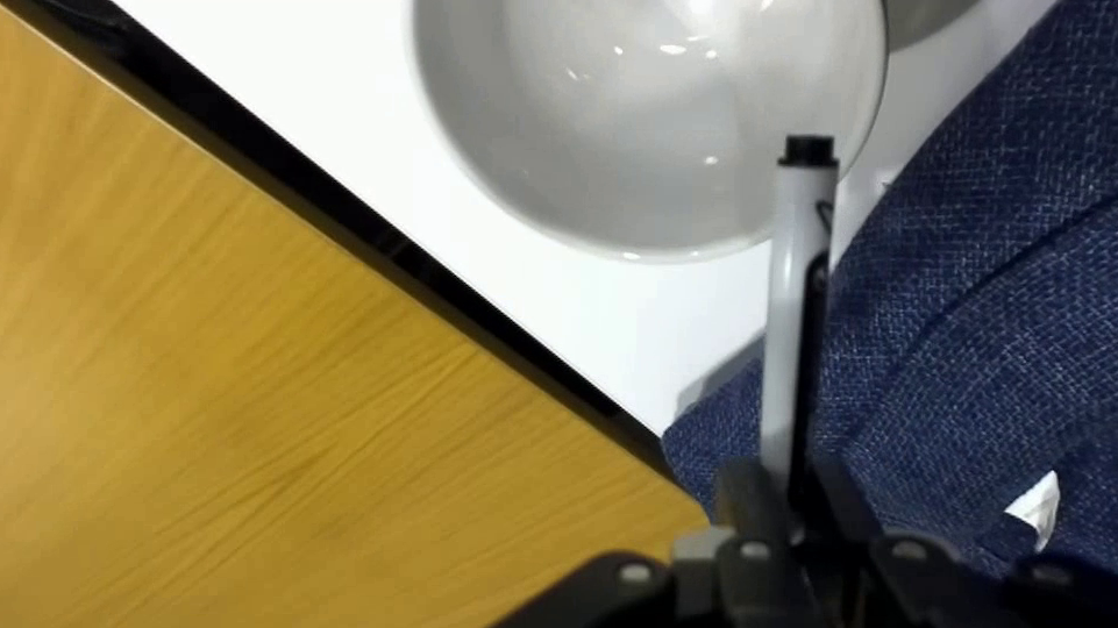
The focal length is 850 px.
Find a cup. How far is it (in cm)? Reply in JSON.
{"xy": [640, 127], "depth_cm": 28.3}
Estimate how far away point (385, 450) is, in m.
0.53
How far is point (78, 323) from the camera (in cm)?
47.7
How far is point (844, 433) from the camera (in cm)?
36.1
